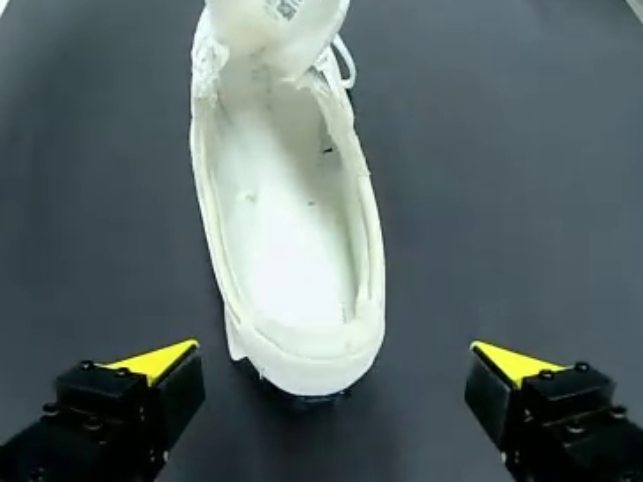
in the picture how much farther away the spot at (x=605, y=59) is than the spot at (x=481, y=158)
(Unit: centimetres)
5.3 cm.
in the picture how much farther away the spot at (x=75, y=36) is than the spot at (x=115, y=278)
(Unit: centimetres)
5.2 cm.
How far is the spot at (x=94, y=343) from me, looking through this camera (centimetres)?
21.5 cm.
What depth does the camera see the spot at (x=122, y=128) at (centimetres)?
25.4 cm.
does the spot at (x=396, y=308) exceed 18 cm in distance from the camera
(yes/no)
Yes.
